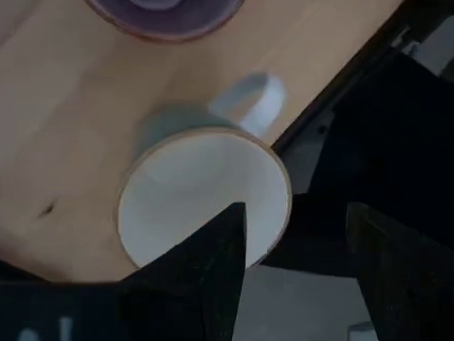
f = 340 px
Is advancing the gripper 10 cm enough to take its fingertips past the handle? no
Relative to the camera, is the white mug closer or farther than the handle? closer
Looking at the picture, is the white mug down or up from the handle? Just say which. down
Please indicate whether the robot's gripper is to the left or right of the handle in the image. right
